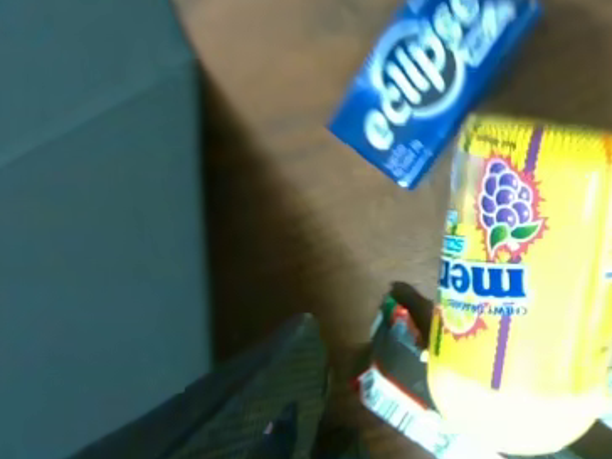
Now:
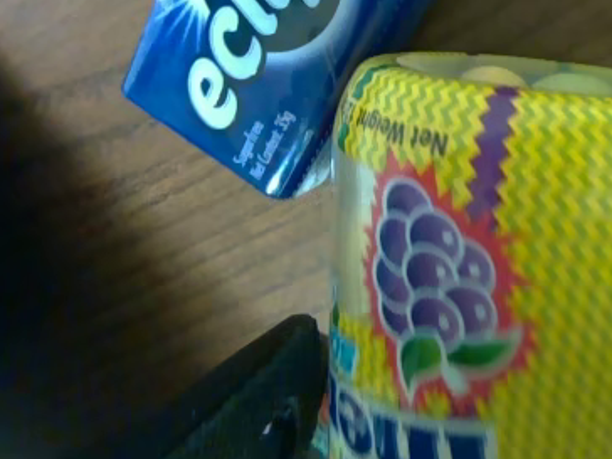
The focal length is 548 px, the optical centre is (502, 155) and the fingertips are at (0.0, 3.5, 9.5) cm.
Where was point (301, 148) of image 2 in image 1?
[423, 162]
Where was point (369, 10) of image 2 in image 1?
[467, 94]
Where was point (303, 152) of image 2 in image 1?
[423, 163]
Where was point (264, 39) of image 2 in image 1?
[413, 105]
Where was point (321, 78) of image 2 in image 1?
[440, 125]
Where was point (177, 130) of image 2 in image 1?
[356, 148]
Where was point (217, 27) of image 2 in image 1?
[387, 97]
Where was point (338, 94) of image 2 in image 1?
[447, 135]
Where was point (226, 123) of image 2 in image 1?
[386, 146]
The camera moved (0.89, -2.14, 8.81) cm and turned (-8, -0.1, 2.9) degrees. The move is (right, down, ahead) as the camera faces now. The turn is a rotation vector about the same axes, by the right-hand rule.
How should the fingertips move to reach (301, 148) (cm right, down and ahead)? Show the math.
Same point in image 1: (423, 162)
Lens distortion: small
With the camera's turn undone = (423, 162) rotated by (8, 0.1, -2.9) degrees = (422, 89)
Parallax in x = 422 - 301 = 121 px
Pixels from centre = 422 - 502 = -80 px
Depth = (focal length * move right - pixels from centre * move ahead) / parallax = (548 * 0.89 - (-80) * 8.81) / 121 = (487.72 - (-704.8)) / 121 = 1192.52 / 121 = 9.9 cm
Right of the camera = (x - centre x) * depth / focal length = (301 - 502) * 9.9 / 548 = -3.6 cm
Down from the camera = (y - centre y) * depth / focal length = (148 - 155) * 9.9 / 548 = -0.1 cm
Offset = (right, down, depth) - fingertips = (-3.6, -0.1, 9.9) - (0.0, 3.5, 9.5) = (-3.6, -3.6, 0.4) cm
Between the fingers? no
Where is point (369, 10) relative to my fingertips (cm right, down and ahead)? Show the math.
Same point in image 1: (467, 94)
Lens distortion: small
With the camera's turn undone = (467, 94) rotated by (8, 0.1, -2.9) degrees = (462, 17)
Parallax in x = 462 - 369 = 93 px
Pixels from centre = 462 - 502 = -40 px
Depth = (focal length * move right - pixels from centre * move ahead) / parallax = (548 * 0.89 - (-40) * 8.81) / 93 = (487.72 - (-352.4)) / 93 = 840.12 / 93 = 9.0 cm
Right of the camera = (x - centre x) * depth / focal length = (369 - 502) * 9.0 / 548 = -2.2 cm
Down from the camera = (y - centre y) * depth / focal length = (10 - 155) * 9.0 / 548 = -2.4 cm
Offset = (right, down, depth) - fingertips = (-2.2, -2.4, 9.0) - (0.0, 3.5, 9.5) = (-2.2, -5.9, -0.5) cm
Between the fingers? no
